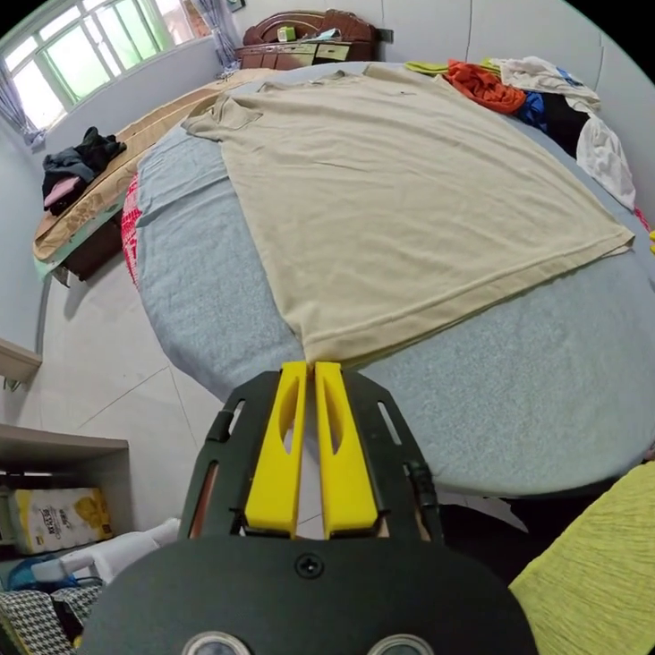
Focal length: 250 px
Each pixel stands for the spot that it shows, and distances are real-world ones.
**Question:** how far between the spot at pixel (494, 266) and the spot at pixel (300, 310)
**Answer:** ~21 cm.

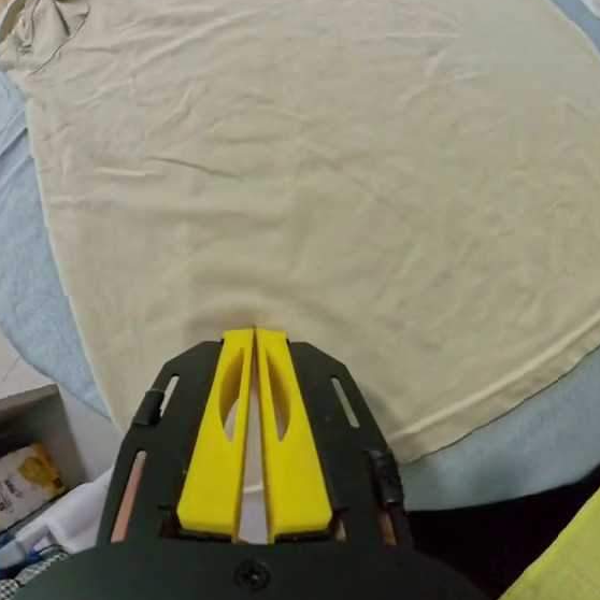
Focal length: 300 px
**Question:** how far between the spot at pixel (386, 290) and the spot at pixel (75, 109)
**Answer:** ~33 cm.

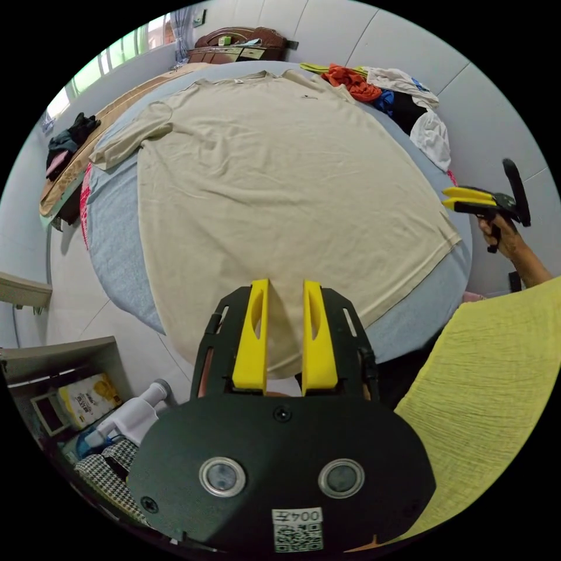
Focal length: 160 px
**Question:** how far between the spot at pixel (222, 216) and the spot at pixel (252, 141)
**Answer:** ~18 cm.

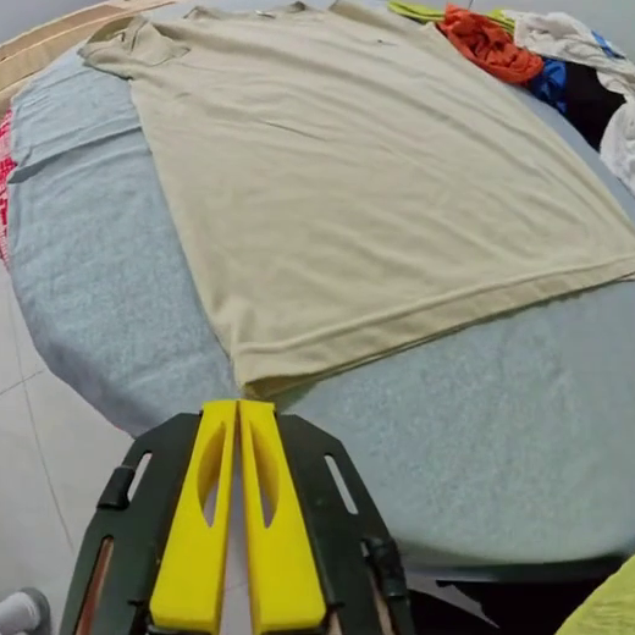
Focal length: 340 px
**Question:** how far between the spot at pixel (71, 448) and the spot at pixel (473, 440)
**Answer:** ~124 cm.

